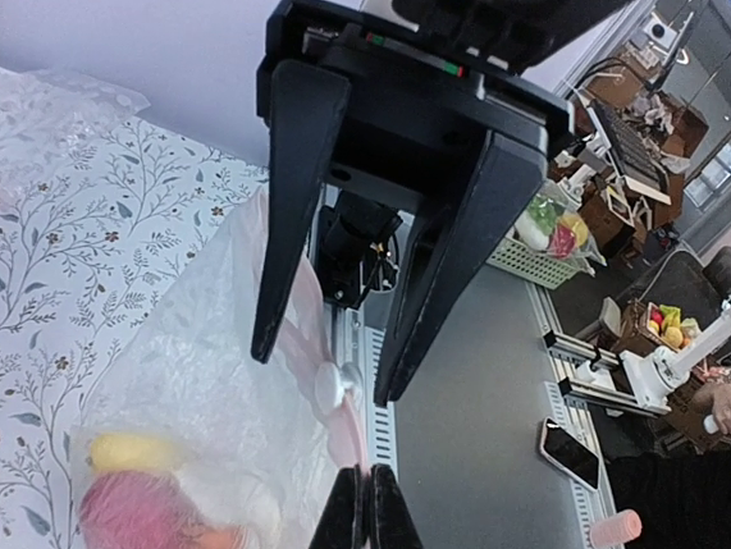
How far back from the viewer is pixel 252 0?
22.04 inches

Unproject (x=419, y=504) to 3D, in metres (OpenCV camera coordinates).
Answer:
(0.062, 0.264, 0.451)

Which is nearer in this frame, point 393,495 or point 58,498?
point 393,495

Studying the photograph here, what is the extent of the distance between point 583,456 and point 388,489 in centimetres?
71.0

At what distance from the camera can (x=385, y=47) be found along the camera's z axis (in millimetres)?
114

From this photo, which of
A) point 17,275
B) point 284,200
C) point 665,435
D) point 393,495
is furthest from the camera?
point 665,435

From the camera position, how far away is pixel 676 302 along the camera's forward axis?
1.376m

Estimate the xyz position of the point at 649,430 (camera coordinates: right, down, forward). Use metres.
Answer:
(1.112, 0.619, 1.391)

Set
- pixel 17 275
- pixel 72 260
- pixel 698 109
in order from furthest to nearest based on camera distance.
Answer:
pixel 698 109 > pixel 72 260 > pixel 17 275

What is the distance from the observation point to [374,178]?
15.6 centimetres

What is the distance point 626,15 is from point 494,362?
64.1 centimetres

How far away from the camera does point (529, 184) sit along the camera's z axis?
11.5 centimetres

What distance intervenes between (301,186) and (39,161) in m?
0.573

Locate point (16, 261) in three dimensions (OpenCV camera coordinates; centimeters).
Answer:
(-38.6, -1.1, 37.5)

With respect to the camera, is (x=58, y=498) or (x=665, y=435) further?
(x=665, y=435)

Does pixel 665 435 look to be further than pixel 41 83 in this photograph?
Yes

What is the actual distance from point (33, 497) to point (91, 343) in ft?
0.550

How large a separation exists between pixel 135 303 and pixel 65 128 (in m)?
0.328

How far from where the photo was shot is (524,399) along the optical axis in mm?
662

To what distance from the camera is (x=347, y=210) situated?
22.40 inches

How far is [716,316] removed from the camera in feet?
4.340

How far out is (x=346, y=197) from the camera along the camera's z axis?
1.848 feet

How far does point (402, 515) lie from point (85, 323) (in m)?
0.432
